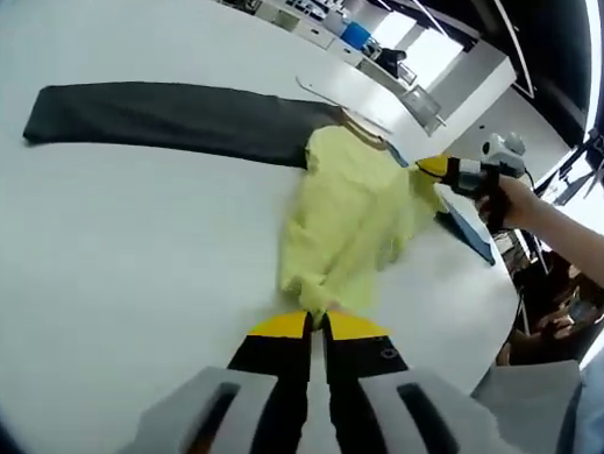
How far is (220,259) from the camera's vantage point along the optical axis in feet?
0.52

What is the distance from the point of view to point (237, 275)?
15.9 cm

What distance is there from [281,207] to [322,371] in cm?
13.9

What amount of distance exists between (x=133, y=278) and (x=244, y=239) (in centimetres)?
8.6

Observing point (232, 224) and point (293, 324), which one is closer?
point (293, 324)

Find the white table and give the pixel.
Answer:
(105, 262)

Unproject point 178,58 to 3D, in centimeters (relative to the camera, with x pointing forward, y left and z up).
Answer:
(25.8, 18.3, 23.5)

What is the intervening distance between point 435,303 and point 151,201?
1.042 ft

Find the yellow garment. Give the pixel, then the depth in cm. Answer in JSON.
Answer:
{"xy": [352, 212], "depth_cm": 25.1}

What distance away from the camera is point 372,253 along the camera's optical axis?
23.1cm

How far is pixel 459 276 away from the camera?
0.35 meters

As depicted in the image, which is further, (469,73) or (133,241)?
(469,73)

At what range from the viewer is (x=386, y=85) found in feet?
8.12

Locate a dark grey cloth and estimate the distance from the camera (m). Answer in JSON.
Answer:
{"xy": [164, 118], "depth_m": 0.190}

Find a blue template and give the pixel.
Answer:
[468,228]

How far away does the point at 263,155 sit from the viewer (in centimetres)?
23.9

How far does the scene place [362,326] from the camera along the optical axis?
0.10 meters

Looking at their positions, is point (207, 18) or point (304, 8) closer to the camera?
point (207, 18)

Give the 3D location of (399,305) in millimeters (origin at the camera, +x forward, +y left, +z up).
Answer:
(228, -98, -82)

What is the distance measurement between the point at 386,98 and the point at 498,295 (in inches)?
32.65

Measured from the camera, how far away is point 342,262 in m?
0.21
